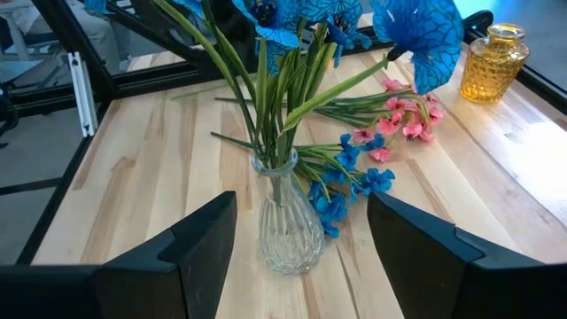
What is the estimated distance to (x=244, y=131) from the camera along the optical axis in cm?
46.6

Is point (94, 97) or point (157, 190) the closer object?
point (157, 190)

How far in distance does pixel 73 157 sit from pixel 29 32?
218.9 centimetres

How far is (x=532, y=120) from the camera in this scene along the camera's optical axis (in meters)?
0.402

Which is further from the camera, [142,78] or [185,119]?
[142,78]

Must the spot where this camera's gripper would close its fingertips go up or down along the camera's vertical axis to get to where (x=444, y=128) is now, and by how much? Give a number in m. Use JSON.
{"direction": "up", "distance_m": 0.059}

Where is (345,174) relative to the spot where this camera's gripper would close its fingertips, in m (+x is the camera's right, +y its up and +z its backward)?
(0.064, -0.002, -0.231)

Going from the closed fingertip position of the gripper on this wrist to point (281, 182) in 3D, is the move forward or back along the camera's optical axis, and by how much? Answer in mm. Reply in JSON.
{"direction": "forward", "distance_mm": 110}

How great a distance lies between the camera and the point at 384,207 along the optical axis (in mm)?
91

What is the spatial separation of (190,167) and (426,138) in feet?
1.110

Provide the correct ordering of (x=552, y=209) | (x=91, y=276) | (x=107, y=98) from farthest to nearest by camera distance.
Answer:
(x=107, y=98) > (x=552, y=209) > (x=91, y=276)

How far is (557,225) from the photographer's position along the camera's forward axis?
0.971 ft

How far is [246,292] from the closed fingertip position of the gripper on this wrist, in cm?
22.0

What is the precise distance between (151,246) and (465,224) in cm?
34.0

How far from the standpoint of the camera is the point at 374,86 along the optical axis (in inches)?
19.88

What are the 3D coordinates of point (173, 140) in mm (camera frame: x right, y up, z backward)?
(-179, 28, -475)

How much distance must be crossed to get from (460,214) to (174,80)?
1.787ft

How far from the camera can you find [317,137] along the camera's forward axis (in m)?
0.431

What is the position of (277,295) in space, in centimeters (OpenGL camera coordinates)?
(-0.4, -13.7, -28.4)

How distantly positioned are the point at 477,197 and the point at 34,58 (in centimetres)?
273.0

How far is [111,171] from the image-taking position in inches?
17.31

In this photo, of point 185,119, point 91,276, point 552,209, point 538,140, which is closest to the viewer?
point 91,276

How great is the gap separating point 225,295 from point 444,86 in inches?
18.25

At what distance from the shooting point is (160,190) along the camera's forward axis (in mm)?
400

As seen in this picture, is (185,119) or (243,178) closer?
(243,178)

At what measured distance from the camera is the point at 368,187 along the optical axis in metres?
0.337

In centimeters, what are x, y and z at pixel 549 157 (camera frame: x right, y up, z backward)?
(33.5, 0.0, -35.5)
